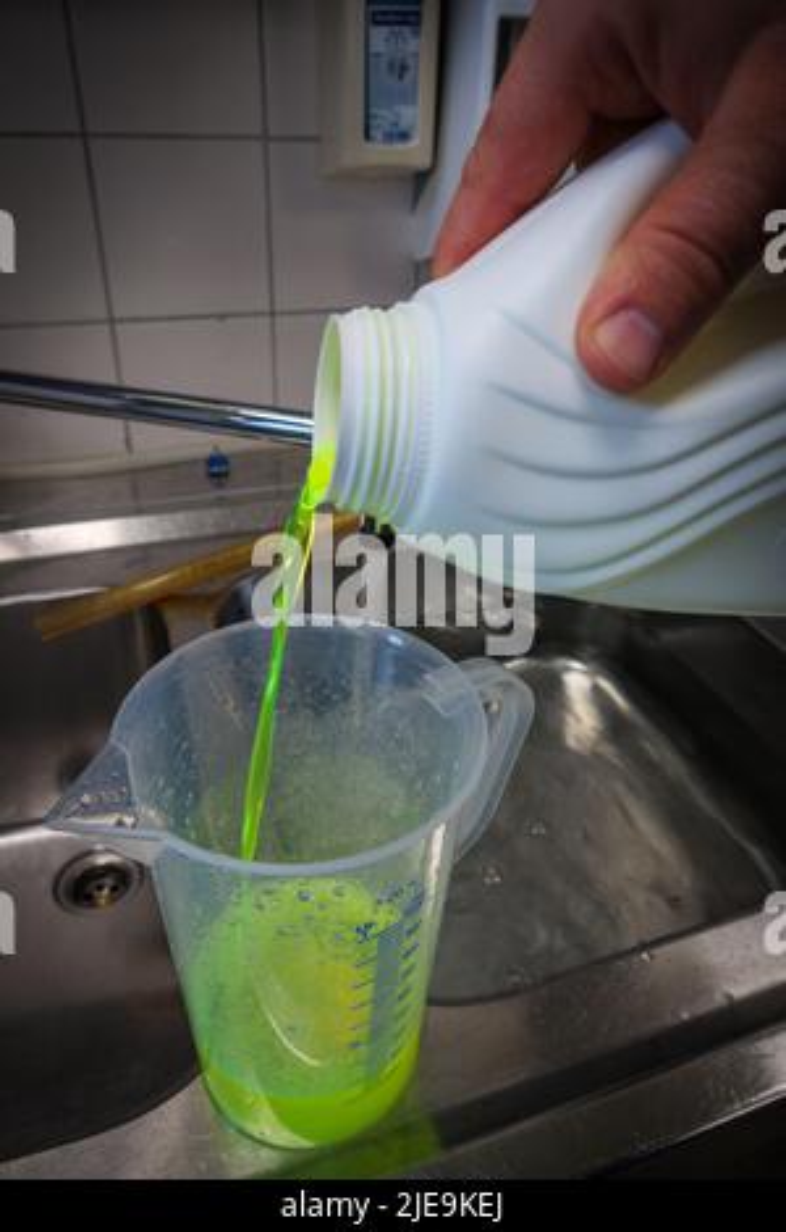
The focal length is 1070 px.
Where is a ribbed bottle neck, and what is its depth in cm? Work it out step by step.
Pixel: (375, 407)
Edge pixels: (373, 515), (381, 310)
Span in pixels = √((381 − 373)² + (515 − 310)²) = 205 px
Real span ≈ 5.9 cm
Distance from the camera = focal length × real span / span in pixels = 1070 × 5.9 / 205 = 30.8 cm
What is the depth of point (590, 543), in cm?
32.4
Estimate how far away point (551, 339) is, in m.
0.299
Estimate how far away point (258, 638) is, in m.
0.401
